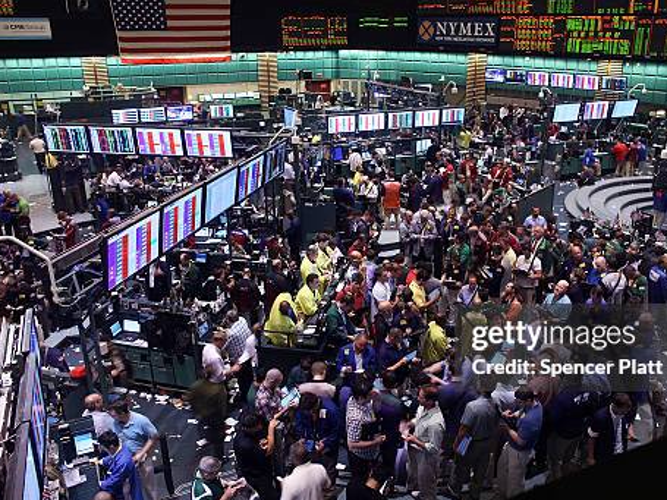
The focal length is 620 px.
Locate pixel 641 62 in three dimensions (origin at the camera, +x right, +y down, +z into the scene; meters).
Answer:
(12.43, -7.58, 24.06)

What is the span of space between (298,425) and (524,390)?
7.63 ft

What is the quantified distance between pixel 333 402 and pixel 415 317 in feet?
7.68

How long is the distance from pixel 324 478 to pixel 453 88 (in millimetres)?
26212

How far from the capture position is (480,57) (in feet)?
99.0

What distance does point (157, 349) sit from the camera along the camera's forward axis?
8580mm

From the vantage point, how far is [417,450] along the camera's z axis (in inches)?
242

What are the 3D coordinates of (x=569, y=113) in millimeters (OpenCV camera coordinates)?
(7540, -4354, 19184)

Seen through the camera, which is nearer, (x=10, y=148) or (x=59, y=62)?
(x=10, y=148)

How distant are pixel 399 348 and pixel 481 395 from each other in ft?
4.95

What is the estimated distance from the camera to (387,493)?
6680 mm

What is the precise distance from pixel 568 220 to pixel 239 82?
67.3 ft

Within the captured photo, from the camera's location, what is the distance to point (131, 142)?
14286 mm

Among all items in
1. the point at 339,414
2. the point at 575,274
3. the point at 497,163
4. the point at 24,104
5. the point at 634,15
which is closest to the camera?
the point at 339,414

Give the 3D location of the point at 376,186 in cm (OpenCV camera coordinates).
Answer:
(108, -158, 1541)

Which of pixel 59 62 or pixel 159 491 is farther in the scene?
pixel 59 62

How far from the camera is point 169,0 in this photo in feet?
87.5

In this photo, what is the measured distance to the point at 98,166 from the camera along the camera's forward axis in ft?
63.6

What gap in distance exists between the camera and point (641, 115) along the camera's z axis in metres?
24.3

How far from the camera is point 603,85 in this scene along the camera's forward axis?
2529 centimetres

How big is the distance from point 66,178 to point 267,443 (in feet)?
44.3

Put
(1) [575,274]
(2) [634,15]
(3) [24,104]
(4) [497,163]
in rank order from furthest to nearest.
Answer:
(3) [24,104], (2) [634,15], (4) [497,163], (1) [575,274]

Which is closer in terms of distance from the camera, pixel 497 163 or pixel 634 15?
pixel 497 163
